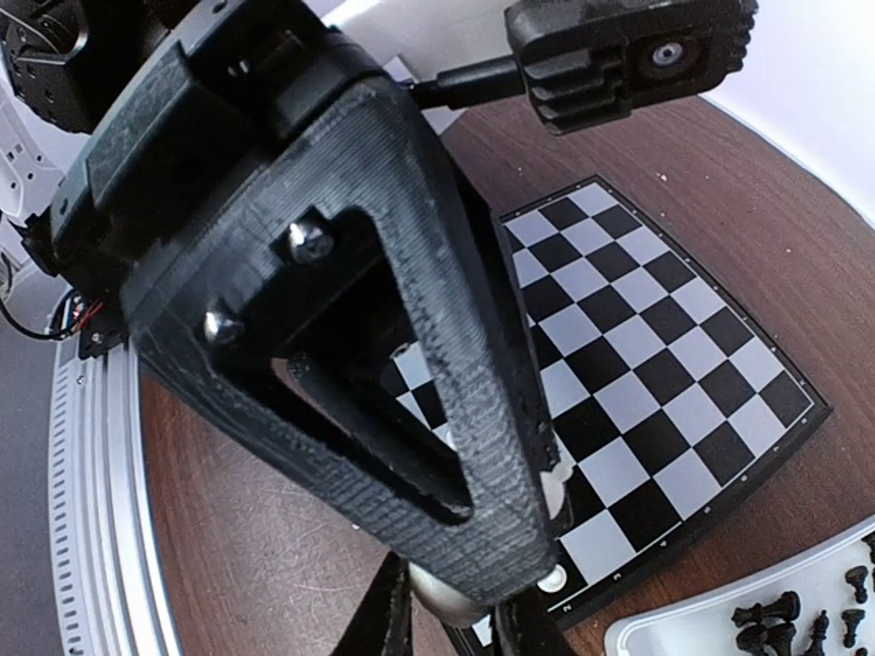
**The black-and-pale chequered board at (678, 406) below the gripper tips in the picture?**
No.

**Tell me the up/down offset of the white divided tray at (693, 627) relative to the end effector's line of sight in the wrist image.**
145 mm down relative to the gripper axis.

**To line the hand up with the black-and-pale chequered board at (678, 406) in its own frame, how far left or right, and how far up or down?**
It's 143 mm to the right and 63 mm down.

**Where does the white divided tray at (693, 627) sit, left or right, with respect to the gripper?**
Pretty sure it's right.

